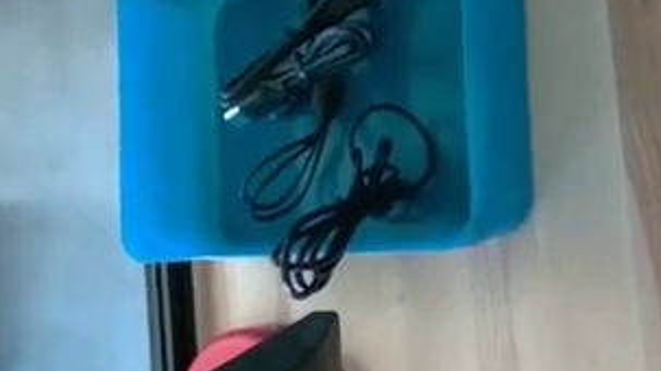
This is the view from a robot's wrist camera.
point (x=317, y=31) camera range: 41.3 cm
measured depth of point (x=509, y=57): 33.0 cm
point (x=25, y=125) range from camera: 244.0 cm
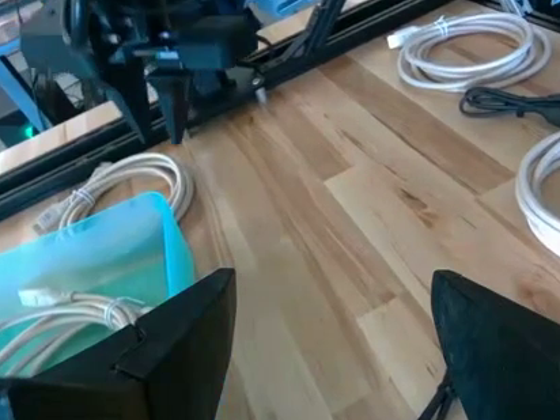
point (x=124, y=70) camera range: 37.5 cm
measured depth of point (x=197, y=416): 7.8 cm
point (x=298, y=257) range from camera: 37.0 cm
